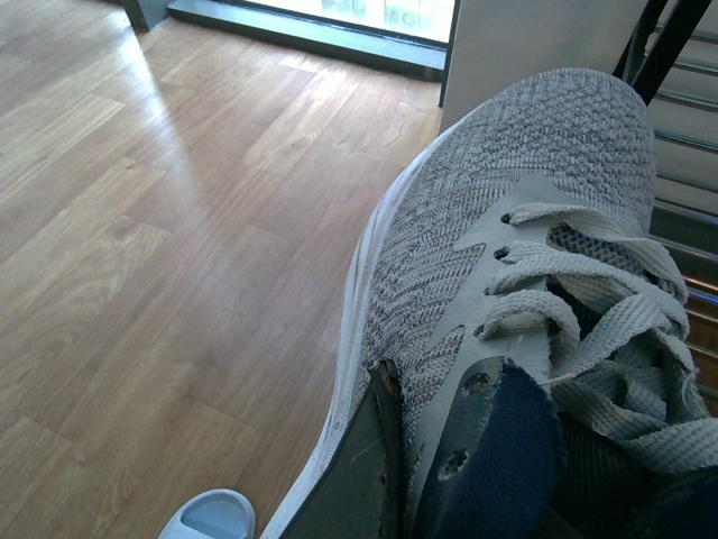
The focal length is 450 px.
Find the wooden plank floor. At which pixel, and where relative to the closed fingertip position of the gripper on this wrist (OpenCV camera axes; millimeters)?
[147, 225], offset (-384, -111, 689)

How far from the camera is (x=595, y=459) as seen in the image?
8.2 centimetres

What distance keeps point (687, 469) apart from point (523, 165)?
0.266 ft

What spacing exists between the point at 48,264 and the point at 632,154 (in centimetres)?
85.5

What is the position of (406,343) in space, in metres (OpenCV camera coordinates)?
(0.010, 0.014, 0.095)

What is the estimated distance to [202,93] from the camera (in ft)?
3.402

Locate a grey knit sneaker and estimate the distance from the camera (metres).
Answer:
(494, 258), 0.096 metres

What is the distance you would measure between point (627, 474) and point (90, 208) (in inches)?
36.58

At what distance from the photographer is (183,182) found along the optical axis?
856 millimetres

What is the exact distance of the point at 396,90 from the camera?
3.497ft

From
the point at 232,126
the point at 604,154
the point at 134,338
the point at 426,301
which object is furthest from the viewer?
the point at 232,126

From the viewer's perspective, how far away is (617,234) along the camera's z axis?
0.105 metres

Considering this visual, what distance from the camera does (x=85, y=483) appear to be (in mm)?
553

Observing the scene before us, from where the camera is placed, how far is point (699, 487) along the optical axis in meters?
0.071

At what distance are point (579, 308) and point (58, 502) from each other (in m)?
0.669

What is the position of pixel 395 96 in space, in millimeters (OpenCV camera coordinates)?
(86, -421, 1049)

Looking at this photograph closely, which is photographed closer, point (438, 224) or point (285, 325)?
point (438, 224)

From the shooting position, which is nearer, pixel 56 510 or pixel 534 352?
pixel 534 352

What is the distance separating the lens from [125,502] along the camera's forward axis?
1.779 feet
